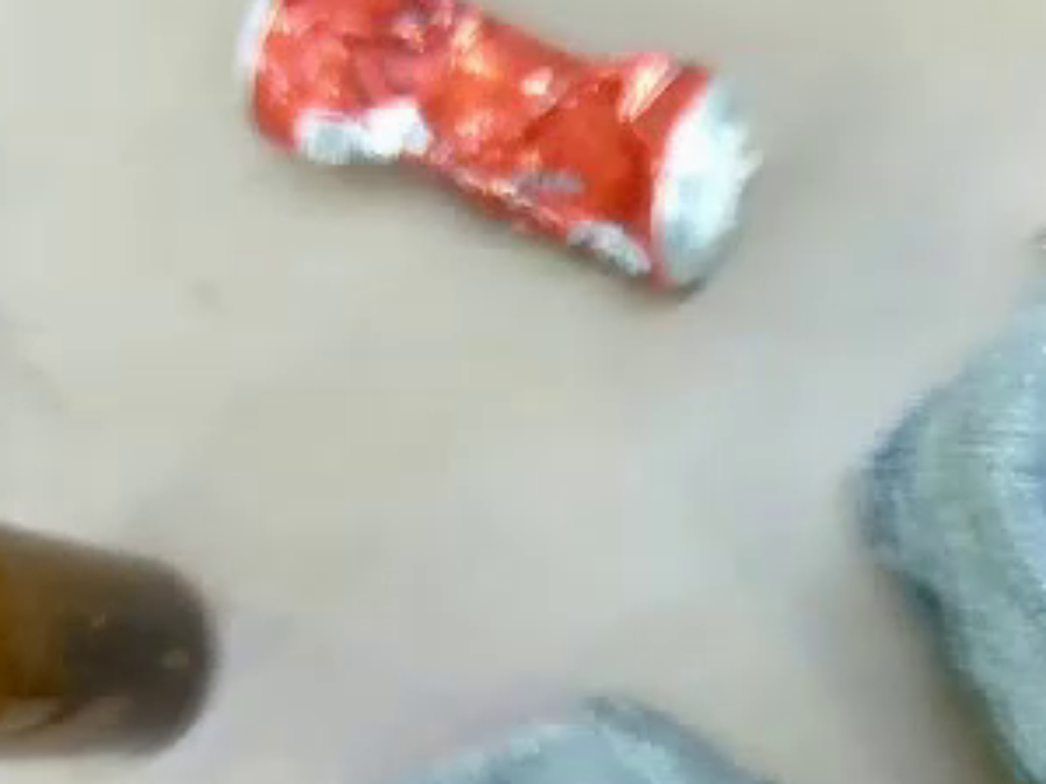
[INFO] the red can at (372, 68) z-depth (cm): 29.6
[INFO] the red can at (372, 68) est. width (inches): 1.7
